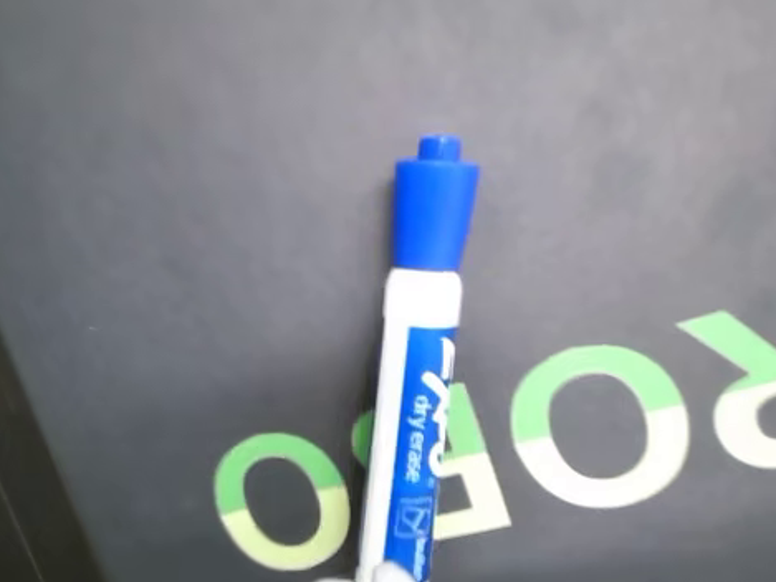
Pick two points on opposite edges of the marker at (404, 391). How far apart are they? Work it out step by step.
True size ≈ 1.5 cm
Edges: (377, 389), (447, 396)
Size in pixels = √((447 − 377)² + (396 − 389)²) = 70 px
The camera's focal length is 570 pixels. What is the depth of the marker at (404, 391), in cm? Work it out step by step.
Distance from the camera = focal length × true size ÷ size in pixels = 570 × 1.5 ÷ 70 = 12.2 cm
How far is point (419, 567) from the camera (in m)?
0.135
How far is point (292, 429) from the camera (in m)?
0.153
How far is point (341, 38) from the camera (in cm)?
13.0
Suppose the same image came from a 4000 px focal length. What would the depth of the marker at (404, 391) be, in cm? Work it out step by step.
Distance from the camera = focal length × true size ÷ size in pixels = 4000 × 1.5 ÷ 70 = 85.7 cm
